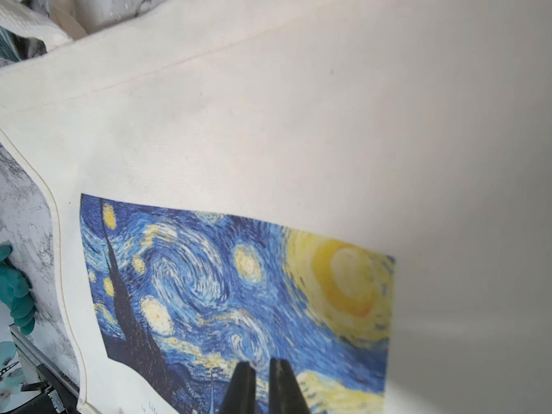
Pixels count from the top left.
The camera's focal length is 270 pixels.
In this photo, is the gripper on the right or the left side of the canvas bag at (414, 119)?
Left.

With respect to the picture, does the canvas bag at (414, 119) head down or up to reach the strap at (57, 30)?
Up.

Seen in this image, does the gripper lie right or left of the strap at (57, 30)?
Right.

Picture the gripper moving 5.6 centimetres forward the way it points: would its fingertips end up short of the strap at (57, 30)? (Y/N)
Y.

